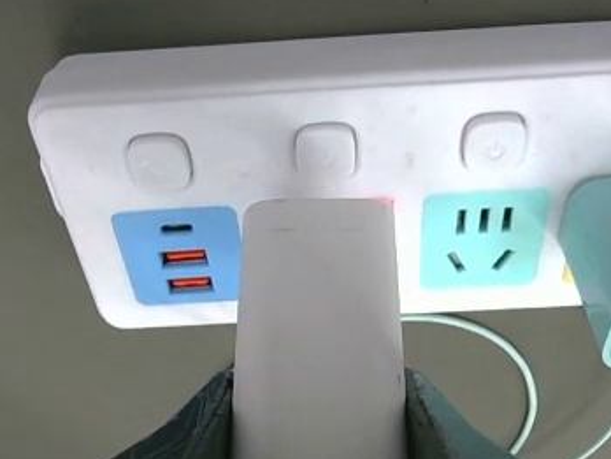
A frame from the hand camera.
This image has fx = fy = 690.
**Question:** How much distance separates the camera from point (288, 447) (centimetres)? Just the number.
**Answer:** 10.8

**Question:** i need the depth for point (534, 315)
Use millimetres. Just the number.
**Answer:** 249

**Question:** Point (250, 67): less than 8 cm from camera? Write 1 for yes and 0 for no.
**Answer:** 0

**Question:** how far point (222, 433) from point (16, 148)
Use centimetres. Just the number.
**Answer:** 13.5

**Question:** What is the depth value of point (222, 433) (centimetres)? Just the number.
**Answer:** 11.1

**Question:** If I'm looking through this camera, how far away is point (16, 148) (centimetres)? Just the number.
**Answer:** 20.9

